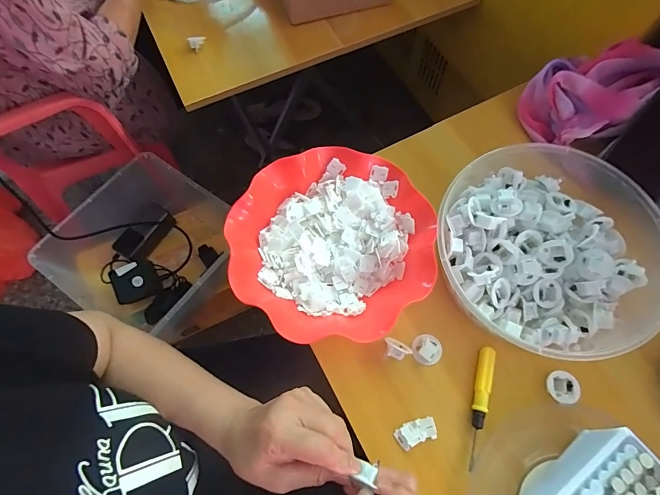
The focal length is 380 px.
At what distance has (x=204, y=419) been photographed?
35.6 centimetres

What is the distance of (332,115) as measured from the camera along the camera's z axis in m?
1.283

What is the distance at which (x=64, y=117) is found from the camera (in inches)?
27.48

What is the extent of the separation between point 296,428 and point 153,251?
26.83 inches

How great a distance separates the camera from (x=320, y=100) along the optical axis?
48.62 inches

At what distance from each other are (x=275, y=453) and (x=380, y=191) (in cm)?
29.8

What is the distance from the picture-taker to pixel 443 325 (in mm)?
429

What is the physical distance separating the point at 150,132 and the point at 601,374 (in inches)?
34.70

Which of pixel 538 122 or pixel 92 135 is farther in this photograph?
pixel 92 135

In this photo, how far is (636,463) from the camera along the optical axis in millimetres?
321

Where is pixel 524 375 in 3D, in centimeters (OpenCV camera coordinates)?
(20.8, 13.7, 40.3)

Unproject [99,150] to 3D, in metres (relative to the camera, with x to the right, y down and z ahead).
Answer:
(-0.479, -0.202, 0.783)

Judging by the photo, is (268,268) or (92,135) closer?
(268,268)

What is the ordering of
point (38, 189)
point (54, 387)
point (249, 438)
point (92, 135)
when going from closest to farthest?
point (54, 387) < point (249, 438) < point (92, 135) < point (38, 189)

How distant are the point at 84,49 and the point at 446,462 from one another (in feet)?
2.392

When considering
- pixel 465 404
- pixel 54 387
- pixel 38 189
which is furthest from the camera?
pixel 38 189

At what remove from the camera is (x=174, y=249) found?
0.866 metres

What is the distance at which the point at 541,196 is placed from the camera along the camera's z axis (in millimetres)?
437

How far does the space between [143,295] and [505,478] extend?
2.301 ft

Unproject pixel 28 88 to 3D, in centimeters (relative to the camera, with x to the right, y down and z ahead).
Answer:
(-50.2, -26.5, 62.8)

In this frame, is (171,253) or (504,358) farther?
(171,253)

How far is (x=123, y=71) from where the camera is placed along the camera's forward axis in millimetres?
634

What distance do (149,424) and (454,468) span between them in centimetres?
28.9
